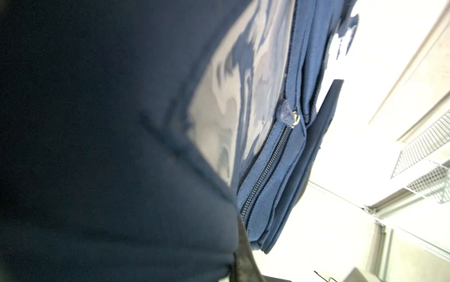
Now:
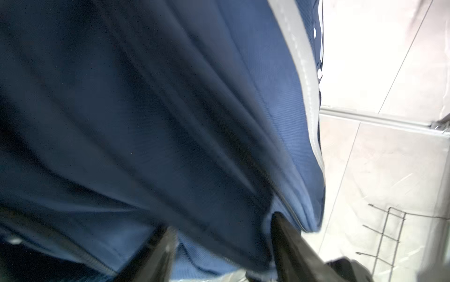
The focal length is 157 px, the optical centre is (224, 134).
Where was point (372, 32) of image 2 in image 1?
[335, 128]
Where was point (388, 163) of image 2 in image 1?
[331, 234]
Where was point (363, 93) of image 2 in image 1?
[320, 168]
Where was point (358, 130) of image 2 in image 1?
[312, 198]
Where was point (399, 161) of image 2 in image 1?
[339, 234]
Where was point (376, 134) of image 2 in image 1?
[324, 204]
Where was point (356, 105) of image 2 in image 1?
[313, 176]
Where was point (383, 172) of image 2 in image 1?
[327, 241]
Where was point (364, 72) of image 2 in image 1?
[324, 153]
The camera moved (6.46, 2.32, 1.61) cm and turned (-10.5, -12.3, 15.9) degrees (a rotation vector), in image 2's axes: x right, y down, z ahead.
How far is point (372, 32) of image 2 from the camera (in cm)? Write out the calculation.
Same point in image 1: (335, 128)
Lens distortion: small, but non-square pixels can throw off triangulation
Estimated depth ≈ 40.2 cm
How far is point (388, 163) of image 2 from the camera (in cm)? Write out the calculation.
Same point in image 1: (331, 234)
Lens distortion: small, but non-square pixels can throw off triangulation
Estimated depth ≈ 62.3 cm
